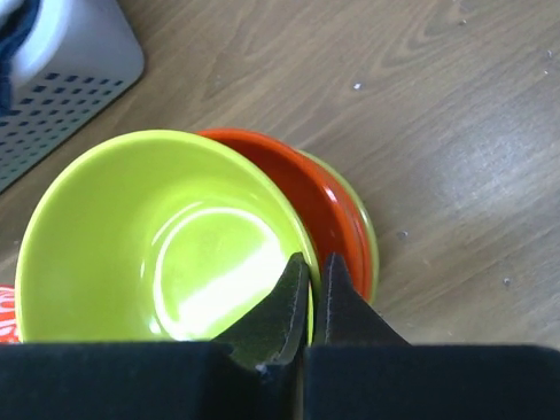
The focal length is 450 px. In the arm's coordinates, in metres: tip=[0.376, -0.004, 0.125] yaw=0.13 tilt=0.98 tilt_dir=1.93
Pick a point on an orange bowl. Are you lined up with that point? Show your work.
Orange bowl: at (326, 209)
Where the gripper would land, going straight down: (389, 254)
Error right in the picture: about -0.004 m
Error up in the picture: about 0.020 m
Picture right, in the arm's axes = (cos(yaw), sin(yaw)) = (cos(0.13), sin(0.13)) = (0.992, 0.130)
Picture up, in the arm's axes = (-sin(yaw), cos(yaw)) = (-0.130, 0.992)
Move = error right * picture right + error up * picture up = -0.004 * (0.992, 0.130) + 0.020 * (-0.130, 0.992) = (-0.007, 0.019) m
Goal = tip + move = (0.376, -0.004) + (-0.007, 0.019) = (0.369, 0.015) m
Distance to move = sqrt((-0.007)^2 + 0.019^2) = 0.02025 m
Lined up (within 0.02 m)? 0.02025 >= 0.02, so no
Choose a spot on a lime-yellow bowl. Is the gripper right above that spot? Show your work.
Lime-yellow bowl: at (163, 235)
Where the gripper would land, going straight down: (389, 254)
Error right in the picture: about -0.073 m
Error up in the picture: about 0.011 m
Picture right, in the arm's axes = (cos(yaw), sin(yaw)) = (cos(0.13), sin(0.13)) = (0.992, 0.130)
Picture up, in the arm's axes = (-sin(yaw), cos(yaw)) = (-0.130, 0.992)
Move = error right * picture right + error up * picture up = -0.073 * (0.992, 0.130) + 0.011 * (-0.130, 0.992) = (-0.074, 0.001) m
Goal = tip + move = (0.376, -0.004) + (-0.074, 0.001) = (0.302, -0.003) m
Distance to move = sqrt((-0.074)^2 + 0.001^2) = 0.074 m
Lined up (within 0.02 m)? 0.074 >= 0.02, so no
